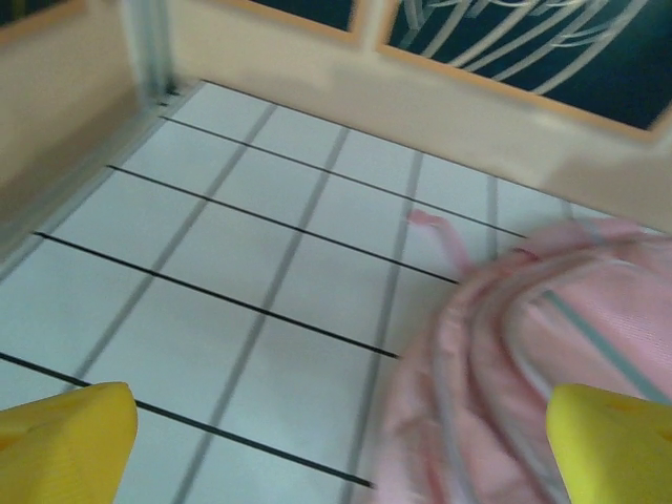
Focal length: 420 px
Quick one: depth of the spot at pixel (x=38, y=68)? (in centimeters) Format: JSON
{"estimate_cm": 38.3}
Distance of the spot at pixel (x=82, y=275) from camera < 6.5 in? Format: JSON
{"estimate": false}
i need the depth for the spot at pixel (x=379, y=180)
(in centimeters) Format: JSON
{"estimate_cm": 48.5}
